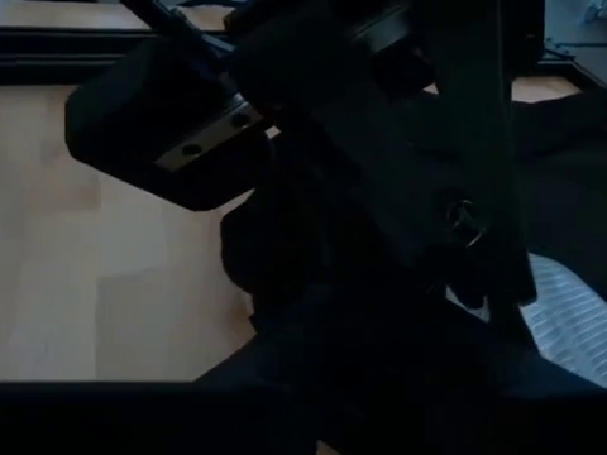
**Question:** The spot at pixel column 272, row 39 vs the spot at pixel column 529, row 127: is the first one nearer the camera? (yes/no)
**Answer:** Yes.

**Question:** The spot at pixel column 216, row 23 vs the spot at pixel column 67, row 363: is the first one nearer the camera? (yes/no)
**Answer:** No.

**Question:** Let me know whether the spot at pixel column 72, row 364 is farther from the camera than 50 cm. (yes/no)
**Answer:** No.

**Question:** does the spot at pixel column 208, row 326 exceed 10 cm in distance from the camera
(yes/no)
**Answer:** Yes.

